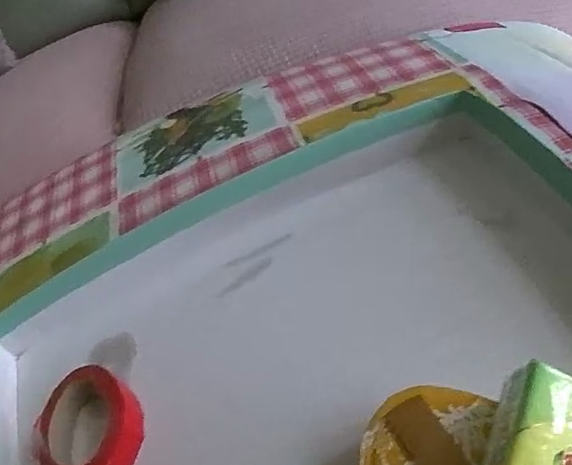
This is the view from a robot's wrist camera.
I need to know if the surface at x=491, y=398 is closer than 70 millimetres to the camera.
No.
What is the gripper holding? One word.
Nothing
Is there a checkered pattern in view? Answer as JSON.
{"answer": "yes"}
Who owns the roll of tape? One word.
Unknown
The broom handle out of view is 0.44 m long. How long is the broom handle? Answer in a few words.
0.44 m long
